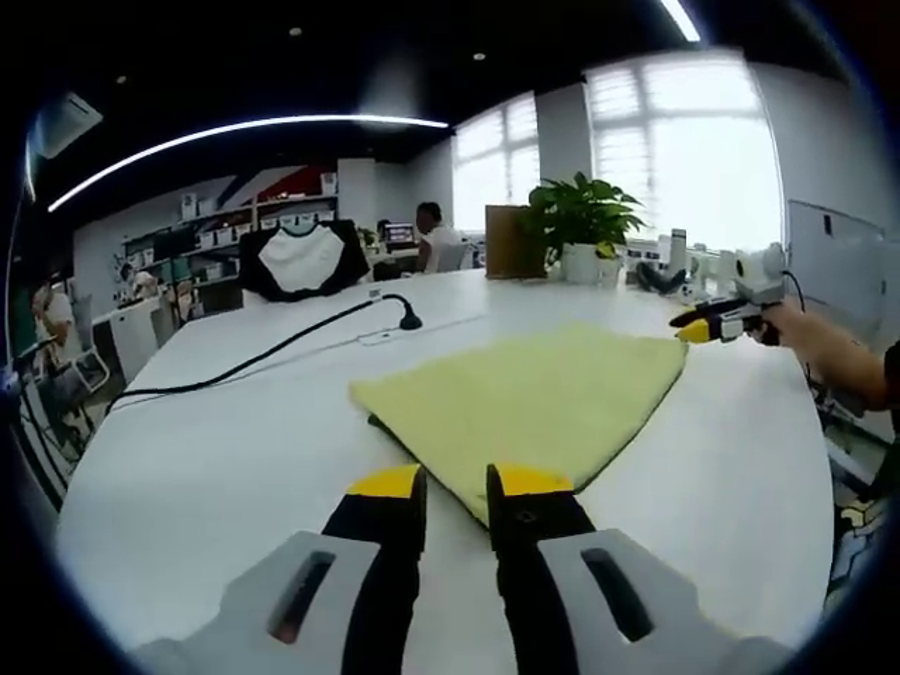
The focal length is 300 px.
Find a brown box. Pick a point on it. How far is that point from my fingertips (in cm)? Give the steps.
Where the fingertips would meet: at (454, 447), depth ≈ 12.4 cm
Brown box: at (513, 256), depth ≈ 96.3 cm
Forward = object depth − fingertip depth = 96.3 − 12.4 = 83.9 cm
Right of the fingertips ≈ 18.4 cm
Down from the fingertips ≈ -31.1 cm
Total distance = √(forward² + right² + down²) = √(83.9² + 18.4² + (-31.1)²) = 91.4 cm
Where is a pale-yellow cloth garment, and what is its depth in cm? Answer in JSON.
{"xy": [551, 401], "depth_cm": 24.6}
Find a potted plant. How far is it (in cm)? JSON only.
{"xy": [582, 217], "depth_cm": 80.2}
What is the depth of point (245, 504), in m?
0.131
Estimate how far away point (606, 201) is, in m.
0.762
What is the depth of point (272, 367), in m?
0.337
